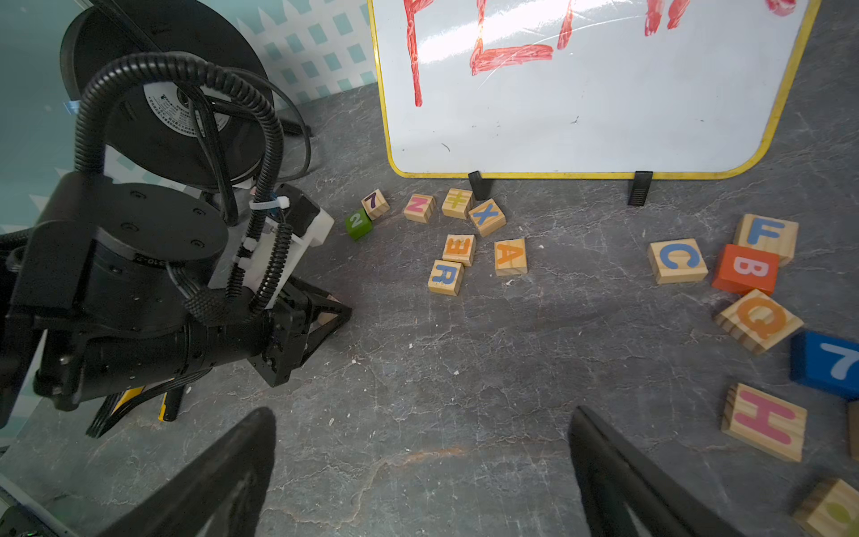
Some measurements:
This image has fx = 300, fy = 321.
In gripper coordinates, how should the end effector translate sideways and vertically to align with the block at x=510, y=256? In the gripper's own frame, pointing the fingers straight at the block at x=510, y=256 calls for a shift of 8 centimeters right and 4 centimeters down.
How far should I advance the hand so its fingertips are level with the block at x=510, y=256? Counting only the direction the gripper points, the block at x=510, y=256 is ahead of the jaw tips by 20 centimeters.
